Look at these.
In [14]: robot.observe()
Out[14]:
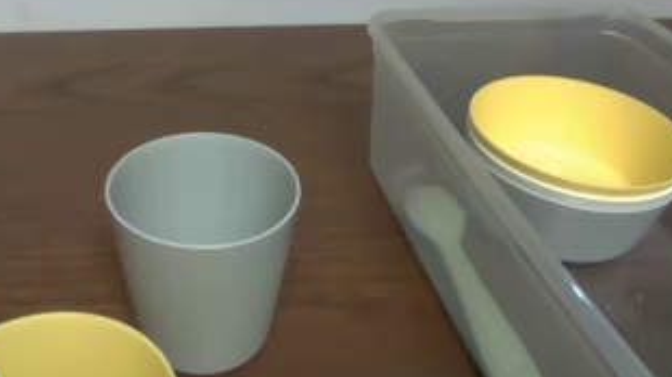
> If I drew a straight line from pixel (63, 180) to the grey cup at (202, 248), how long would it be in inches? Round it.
Approximately 8 in
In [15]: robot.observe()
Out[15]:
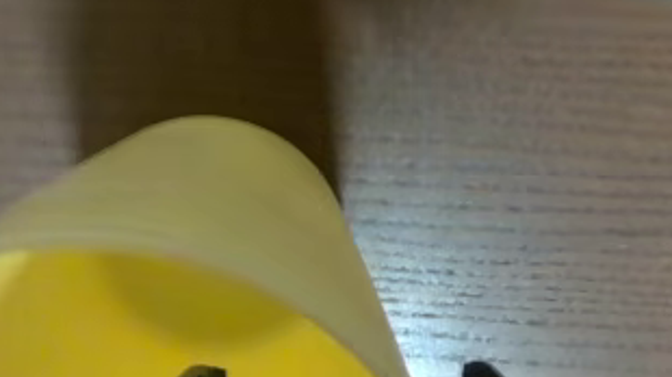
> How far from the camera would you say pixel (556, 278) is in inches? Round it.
Approximately 6 in
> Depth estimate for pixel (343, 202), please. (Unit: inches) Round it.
Approximately 6 in
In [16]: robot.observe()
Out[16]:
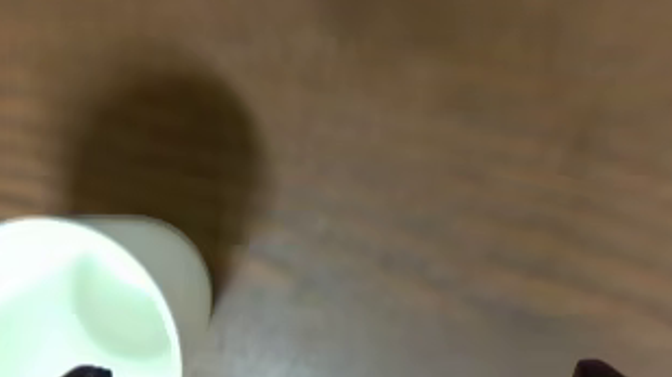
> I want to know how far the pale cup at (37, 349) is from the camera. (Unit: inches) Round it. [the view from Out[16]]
Approximately 9 in
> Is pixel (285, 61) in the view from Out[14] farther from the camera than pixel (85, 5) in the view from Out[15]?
Yes
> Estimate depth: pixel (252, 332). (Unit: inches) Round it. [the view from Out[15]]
Approximately 6 in
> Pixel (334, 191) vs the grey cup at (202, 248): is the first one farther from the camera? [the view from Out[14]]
Yes
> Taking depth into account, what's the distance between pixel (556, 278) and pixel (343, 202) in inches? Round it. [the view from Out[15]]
Approximately 2 in
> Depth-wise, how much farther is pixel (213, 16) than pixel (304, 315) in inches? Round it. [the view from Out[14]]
Approximately 10 in
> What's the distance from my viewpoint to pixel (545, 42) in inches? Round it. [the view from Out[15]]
Approximately 6 in
